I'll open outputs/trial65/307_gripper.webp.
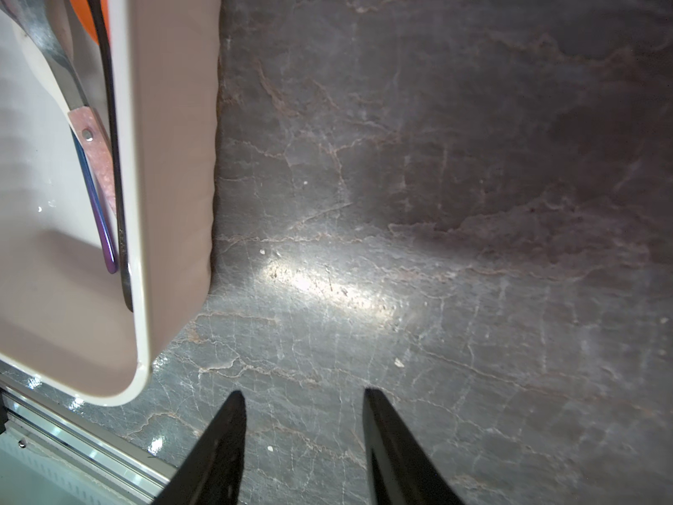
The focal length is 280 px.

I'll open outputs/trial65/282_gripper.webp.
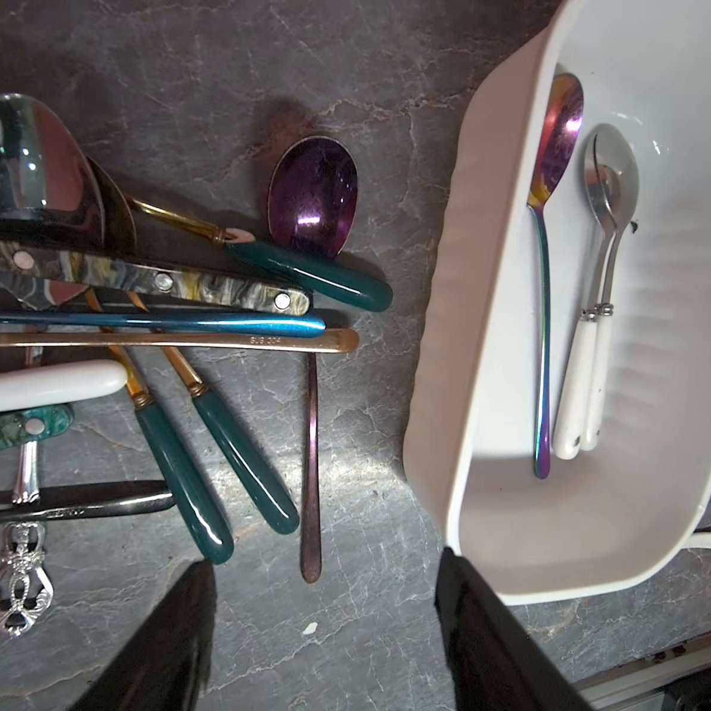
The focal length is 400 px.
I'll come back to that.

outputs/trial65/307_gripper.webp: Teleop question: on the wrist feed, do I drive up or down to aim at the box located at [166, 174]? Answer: It's up.
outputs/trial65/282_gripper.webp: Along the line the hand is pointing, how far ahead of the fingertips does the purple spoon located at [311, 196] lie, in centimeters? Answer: Roughly 10.6 cm ahead of the tips.
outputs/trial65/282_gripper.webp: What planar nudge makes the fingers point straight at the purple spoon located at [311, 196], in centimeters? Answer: 0.7 cm to the left and 6.8 cm up.
